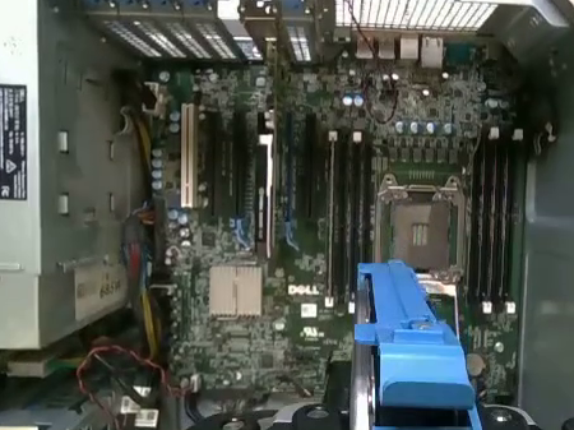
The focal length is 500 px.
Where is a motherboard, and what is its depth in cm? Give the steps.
Position in the image: (296, 174)
Edge pixels: (163, 228), (520, 220)
Size in the image = √((520 - 163)² + (228 - 220)²) = 357 px
Real size ≈ 30.9 cm
Distance from the camera = focal length × real size / size in the image = 500 × 30.9 / 357 = 43.3 cm
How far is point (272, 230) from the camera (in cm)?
36.3
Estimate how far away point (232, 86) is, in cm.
42.4
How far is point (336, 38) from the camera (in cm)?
39.2
